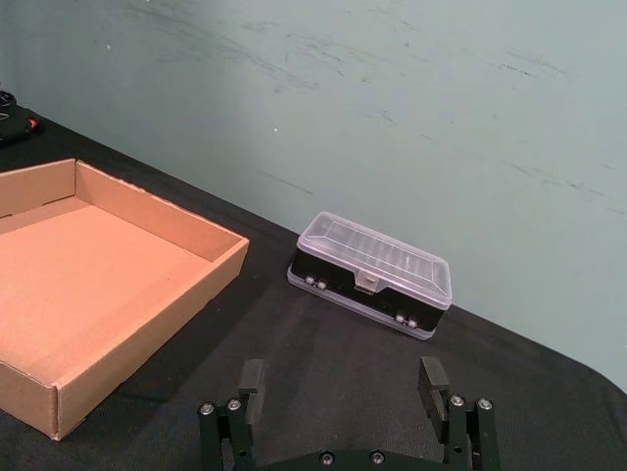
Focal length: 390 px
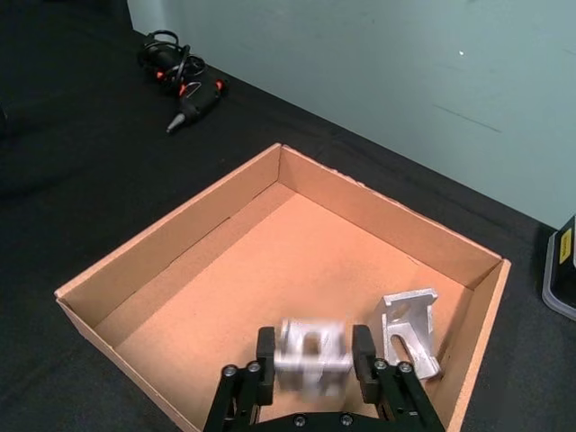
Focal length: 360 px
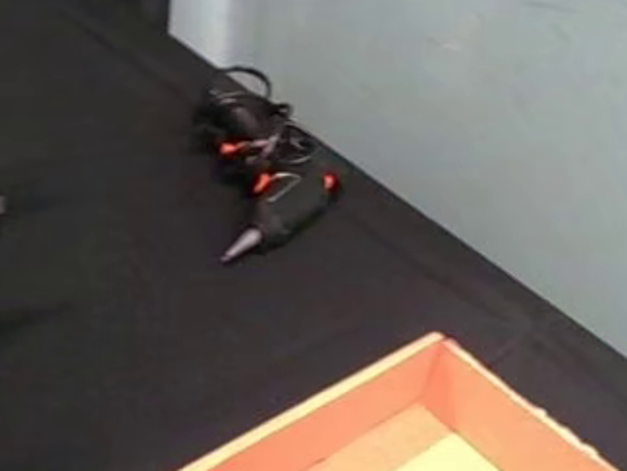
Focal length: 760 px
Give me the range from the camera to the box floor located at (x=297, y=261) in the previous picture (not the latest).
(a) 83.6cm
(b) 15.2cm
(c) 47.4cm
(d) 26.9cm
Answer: (d) 26.9cm
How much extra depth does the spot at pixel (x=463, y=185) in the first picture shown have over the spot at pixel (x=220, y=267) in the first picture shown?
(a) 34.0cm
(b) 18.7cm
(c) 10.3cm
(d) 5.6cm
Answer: (a) 34.0cm
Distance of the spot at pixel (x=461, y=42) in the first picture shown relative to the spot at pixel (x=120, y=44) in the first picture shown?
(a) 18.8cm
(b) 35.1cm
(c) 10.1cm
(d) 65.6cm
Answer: (d) 65.6cm
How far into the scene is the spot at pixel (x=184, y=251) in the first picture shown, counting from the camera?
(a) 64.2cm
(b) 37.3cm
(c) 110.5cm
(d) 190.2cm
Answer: (b) 37.3cm
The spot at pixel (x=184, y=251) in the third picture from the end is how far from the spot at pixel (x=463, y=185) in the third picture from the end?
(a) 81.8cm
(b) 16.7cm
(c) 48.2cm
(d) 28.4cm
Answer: (c) 48.2cm
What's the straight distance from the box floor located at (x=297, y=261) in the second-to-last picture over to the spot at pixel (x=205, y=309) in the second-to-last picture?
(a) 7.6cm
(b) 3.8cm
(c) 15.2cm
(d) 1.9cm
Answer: (a) 7.6cm
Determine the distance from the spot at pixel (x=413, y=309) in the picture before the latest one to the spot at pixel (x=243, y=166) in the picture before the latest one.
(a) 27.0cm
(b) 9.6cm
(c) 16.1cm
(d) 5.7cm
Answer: (c) 16.1cm
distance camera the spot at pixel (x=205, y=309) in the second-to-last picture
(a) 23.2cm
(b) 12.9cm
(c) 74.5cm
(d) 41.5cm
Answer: (a) 23.2cm
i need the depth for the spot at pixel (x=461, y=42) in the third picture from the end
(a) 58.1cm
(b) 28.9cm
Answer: (a) 58.1cm
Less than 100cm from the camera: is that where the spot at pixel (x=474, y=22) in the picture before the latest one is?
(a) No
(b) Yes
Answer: (b) Yes
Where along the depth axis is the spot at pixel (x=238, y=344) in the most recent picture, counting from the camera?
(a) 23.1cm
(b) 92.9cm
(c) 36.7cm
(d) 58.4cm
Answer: (c) 36.7cm
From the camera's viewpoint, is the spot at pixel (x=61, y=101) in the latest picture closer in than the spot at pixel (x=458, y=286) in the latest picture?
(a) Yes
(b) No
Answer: (b) No
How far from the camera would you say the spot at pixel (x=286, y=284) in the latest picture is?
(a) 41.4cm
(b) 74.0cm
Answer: (a) 41.4cm
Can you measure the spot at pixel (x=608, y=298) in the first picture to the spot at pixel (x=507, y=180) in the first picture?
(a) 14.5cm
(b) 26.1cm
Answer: (b) 26.1cm
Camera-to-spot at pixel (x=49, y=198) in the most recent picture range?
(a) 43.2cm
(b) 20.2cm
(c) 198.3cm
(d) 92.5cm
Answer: (a) 43.2cm
